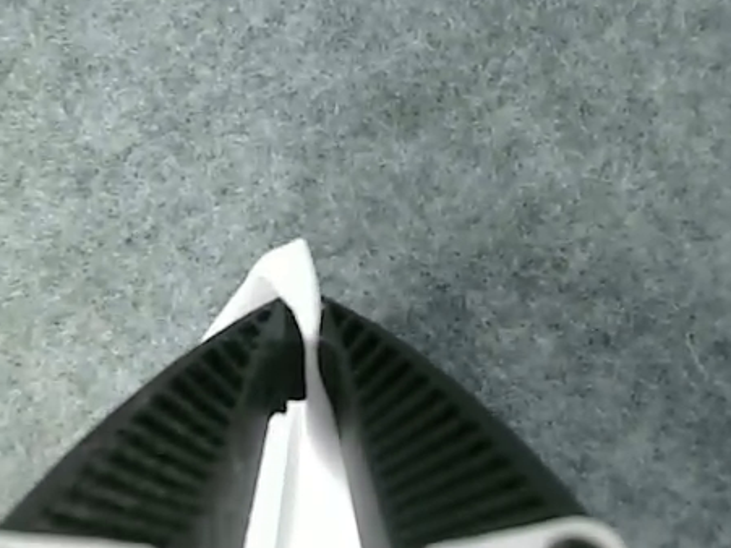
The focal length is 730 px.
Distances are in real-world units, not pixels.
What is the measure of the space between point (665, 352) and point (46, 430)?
138 mm

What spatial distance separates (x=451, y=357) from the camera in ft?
0.516

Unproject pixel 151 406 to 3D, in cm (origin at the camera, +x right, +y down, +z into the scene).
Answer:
(-2.9, 1.8, 10.2)

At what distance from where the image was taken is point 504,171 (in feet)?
0.509

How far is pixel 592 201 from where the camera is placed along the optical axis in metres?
0.152

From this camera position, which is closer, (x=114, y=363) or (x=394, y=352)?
(x=394, y=352)

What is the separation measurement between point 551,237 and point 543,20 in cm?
4.6

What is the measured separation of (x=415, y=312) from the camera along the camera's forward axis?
15.8cm

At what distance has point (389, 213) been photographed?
0.523 ft

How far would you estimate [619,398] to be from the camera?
151 millimetres

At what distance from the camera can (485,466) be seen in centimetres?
9.3

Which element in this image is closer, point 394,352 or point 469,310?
point 394,352

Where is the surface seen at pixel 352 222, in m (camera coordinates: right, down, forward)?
(-0.003, -0.011, 0.161)

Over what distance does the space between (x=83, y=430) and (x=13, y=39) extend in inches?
3.73

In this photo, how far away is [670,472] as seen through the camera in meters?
0.150

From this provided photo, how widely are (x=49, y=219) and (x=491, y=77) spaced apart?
108 mm

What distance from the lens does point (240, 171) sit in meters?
0.165

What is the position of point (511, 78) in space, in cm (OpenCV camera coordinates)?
(3.1, -4.2, 15.5)

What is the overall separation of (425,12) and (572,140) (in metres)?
0.042

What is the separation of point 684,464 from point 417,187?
7.7 cm
